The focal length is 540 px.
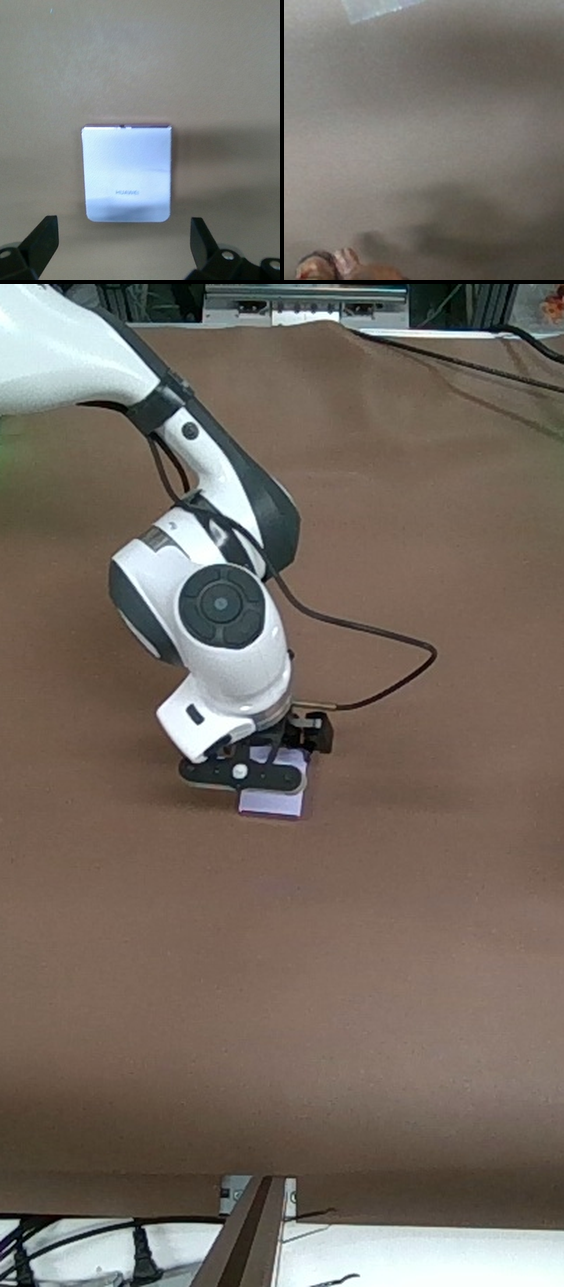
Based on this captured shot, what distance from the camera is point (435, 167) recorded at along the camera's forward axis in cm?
16.8

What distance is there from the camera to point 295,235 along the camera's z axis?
0.598ft

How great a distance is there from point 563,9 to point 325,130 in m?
0.079

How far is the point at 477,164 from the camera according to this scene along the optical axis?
0.543ft

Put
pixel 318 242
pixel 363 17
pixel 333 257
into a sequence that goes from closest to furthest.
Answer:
1. pixel 333 257
2. pixel 363 17
3. pixel 318 242

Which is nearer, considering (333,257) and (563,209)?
(333,257)

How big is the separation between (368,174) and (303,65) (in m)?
0.039

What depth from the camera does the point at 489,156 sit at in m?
0.164

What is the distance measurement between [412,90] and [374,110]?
0.013 meters

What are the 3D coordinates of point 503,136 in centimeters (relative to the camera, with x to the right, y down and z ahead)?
(2.4, -0.1, 16.2)

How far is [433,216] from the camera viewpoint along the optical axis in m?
0.173

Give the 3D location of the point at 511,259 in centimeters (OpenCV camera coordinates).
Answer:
(2.8, 3.9, 17.3)

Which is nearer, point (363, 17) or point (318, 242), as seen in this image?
point (363, 17)

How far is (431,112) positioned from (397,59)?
1.8cm

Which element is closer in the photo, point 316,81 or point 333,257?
point 333,257

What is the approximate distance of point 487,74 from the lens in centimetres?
15.8

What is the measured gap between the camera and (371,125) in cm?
16.7

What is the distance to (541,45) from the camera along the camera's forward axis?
0.503 feet

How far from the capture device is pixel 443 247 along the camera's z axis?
175 mm

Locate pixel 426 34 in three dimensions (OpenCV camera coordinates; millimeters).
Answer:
(1, -30, 157)

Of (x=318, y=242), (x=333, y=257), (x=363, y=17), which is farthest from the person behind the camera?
(x=318, y=242)

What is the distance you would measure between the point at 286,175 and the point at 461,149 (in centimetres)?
5.8
